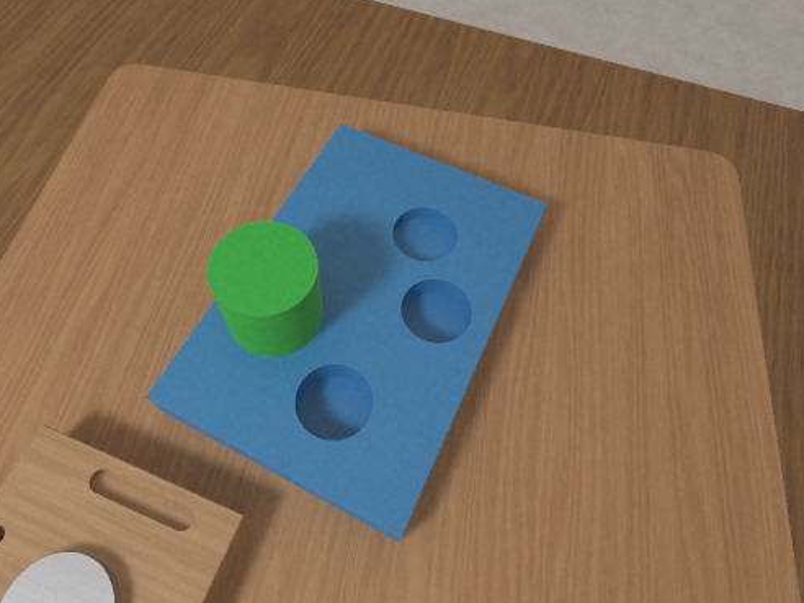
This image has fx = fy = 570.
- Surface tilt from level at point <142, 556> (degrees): 0
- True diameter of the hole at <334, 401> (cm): 3
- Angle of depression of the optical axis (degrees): 63
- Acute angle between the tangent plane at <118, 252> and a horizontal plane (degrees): 0
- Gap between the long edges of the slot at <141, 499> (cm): 1
